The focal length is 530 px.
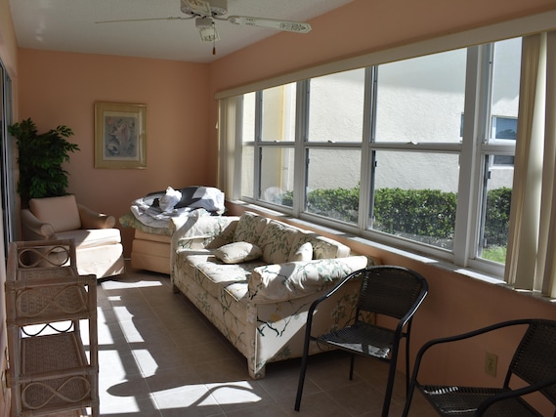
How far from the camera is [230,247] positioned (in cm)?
444

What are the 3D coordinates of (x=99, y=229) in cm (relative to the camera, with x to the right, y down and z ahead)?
(-184, 22, 542)

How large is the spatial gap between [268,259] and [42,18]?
2.82 meters

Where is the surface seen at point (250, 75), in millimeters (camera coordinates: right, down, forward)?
(-287, -1394, 5530)

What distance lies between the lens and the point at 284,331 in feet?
10.7

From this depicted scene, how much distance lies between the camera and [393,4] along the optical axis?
3395 millimetres

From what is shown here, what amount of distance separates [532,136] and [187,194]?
406cm

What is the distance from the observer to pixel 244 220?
4995mm

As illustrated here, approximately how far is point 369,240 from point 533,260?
4.68ft

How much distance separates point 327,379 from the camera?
3.29m

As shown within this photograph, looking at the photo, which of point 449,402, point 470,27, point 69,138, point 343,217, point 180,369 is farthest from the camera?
point 69,138

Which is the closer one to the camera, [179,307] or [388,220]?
[388,220]

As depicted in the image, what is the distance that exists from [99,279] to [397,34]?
374cm

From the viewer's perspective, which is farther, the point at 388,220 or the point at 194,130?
the point at 194,130

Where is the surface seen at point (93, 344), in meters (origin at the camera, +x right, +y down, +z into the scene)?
(-0.78, 0.58, 2.23)

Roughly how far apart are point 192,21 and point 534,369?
3684 millimetres

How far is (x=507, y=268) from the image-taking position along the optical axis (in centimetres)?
263

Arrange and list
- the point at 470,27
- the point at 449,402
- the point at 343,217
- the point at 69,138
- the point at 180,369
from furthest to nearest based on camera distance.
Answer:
the point at 69,138 → the point at 343,217 → the point at 180,369 → the point at 470,27 → the point at 449,402

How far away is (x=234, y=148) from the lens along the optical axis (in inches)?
243

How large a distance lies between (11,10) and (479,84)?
366 centimetres

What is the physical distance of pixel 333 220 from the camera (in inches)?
172

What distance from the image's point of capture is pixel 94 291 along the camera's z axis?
217cm

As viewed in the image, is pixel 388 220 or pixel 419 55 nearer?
pixel 419 55
